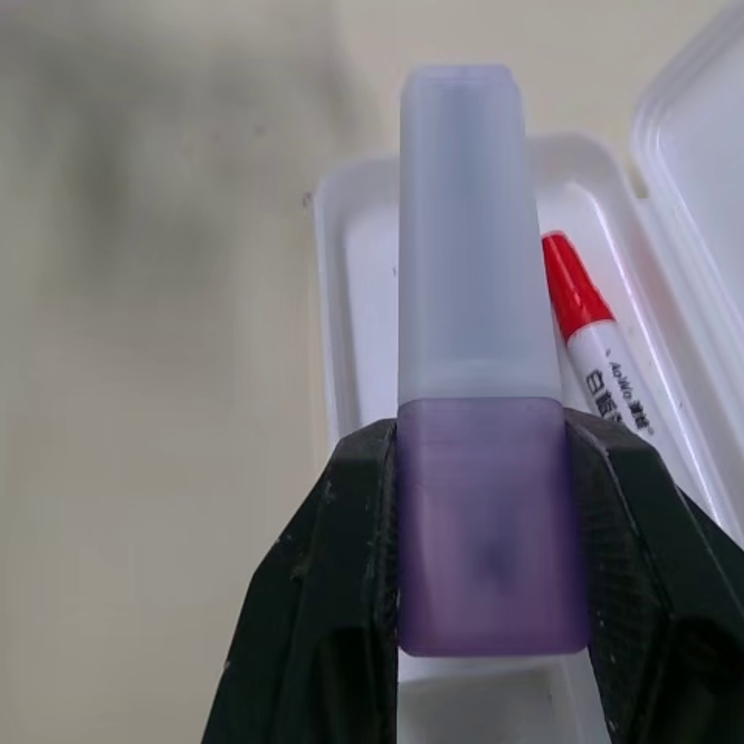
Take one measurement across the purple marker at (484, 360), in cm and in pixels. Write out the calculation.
Actual span ≈ 2.5 cm
Opposite edges: (400, 362), (555, 359)
Span in pixels = √((555 − 400)² + (362 − 359)²) = 155 px
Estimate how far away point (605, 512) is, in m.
0.074
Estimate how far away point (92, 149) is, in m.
0.216
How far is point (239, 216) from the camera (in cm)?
19.7
